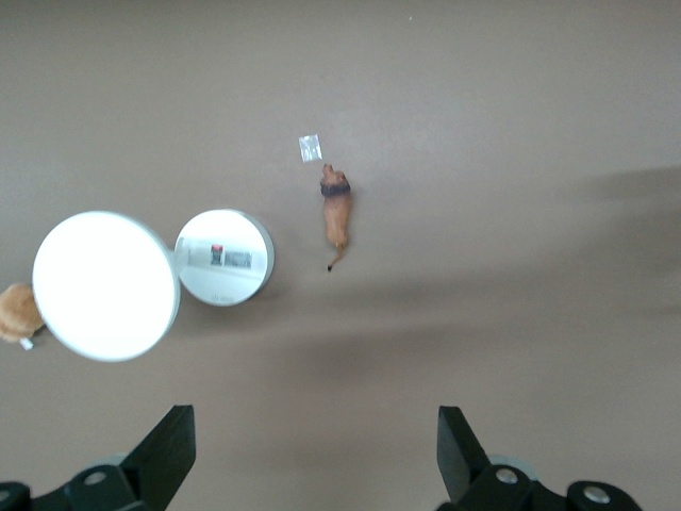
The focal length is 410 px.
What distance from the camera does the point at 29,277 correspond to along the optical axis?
22.00 inches

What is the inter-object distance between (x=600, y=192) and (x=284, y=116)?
1.311ft

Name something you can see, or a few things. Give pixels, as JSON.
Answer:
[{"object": "small clear scrap", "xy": [310, 147]}]

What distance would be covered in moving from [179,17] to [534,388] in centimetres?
65.0

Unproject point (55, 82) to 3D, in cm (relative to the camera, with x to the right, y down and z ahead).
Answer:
(-36.7, -22.7, 52.2)

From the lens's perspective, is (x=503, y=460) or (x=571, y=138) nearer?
(x=571, y=138)

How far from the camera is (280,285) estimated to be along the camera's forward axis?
53.9cm

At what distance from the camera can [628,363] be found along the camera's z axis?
525 millimetres

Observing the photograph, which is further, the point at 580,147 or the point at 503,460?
the point at 503,460

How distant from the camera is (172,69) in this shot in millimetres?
511

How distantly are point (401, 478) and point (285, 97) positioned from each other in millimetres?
526

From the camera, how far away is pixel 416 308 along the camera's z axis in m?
0.532

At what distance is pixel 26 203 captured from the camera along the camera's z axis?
0.545 meters

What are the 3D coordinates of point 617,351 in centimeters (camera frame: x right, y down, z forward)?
(35.1, 11.8, 52.4)

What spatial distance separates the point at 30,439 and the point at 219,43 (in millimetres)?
609

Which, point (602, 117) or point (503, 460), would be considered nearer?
point (602, 117)

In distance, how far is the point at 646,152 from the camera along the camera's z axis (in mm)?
492

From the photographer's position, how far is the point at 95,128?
52.6cm
